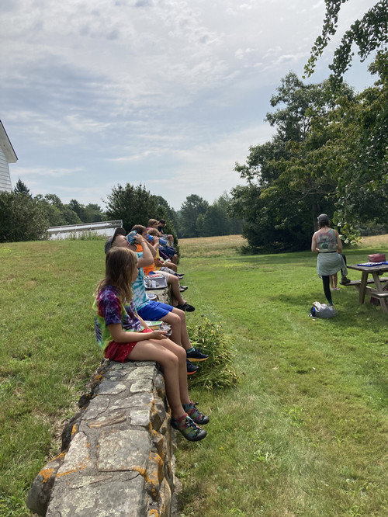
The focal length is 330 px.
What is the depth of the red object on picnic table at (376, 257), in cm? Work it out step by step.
Opposite edges: (367, 258), (385, 258)
Physical span ≈ 39.3 cm
Span in the image = 385 - 367 = 18 px
Depth = focal length · physical span / span in the image = 330 · 39.3 / 18 = 720.5 cm
